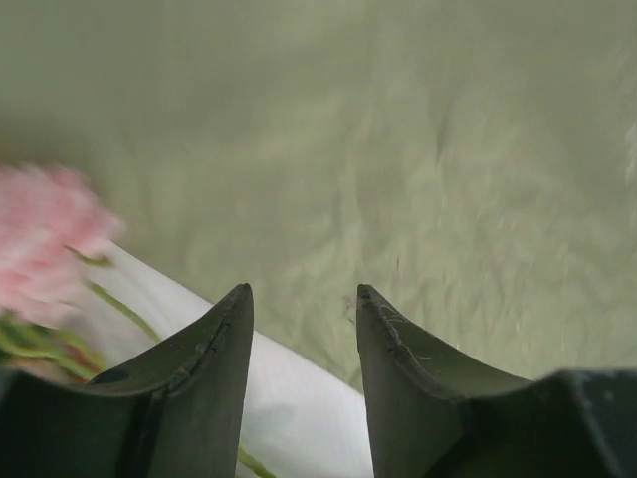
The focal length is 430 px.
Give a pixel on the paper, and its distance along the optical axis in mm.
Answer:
[442,149], 236 mm

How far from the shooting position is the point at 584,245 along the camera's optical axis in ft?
0.846

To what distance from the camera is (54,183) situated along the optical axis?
194 millimetres

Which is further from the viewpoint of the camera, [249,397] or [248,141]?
[249,397]

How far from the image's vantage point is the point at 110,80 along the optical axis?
211mm

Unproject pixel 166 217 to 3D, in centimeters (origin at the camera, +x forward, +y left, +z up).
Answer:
(22.9, 8.2, 1.2)

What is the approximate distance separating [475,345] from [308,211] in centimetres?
13.5

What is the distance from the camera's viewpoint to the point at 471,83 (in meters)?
0.229

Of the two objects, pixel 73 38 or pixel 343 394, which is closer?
pixel 73 38

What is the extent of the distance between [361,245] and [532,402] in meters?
0.207

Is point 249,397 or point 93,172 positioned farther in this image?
point 249,397

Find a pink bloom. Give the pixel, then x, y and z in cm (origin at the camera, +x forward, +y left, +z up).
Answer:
[18,239], at (17.4, 12.5, 0.0)

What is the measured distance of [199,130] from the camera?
221 mm

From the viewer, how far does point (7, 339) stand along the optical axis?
0.619 ft

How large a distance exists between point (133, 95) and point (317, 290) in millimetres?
142

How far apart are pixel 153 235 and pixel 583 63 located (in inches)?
9.88

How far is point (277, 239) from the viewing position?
0.782ft

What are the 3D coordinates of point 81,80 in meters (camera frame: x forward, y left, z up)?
(0.209, 0.119, 0.079)

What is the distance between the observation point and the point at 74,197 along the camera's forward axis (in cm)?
19.6
